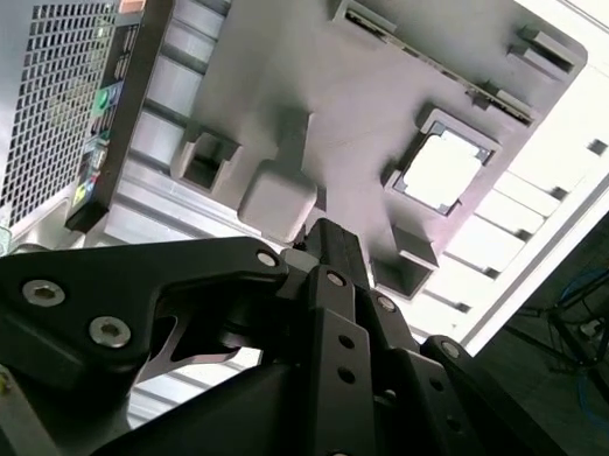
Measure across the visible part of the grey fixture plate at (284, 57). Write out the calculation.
Real size: about 21.7 cm
Edge pixels: (219, 43), (512, 159)
Apparent size = sqrt((512 - 219)^2 + (159 - 43)^2) = 315 px
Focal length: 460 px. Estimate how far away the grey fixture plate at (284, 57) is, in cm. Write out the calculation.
Depth = focal length * real size / apparent size = 460 * 21.7 / 315 = 31.7 cm
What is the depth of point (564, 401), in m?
1.580
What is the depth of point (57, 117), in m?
0.232
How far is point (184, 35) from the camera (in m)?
0.301
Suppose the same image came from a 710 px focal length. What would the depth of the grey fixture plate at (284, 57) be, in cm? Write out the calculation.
Depth = focal length * real size / apparent size = 710 * 21.7 / 315 = 48.9 cm
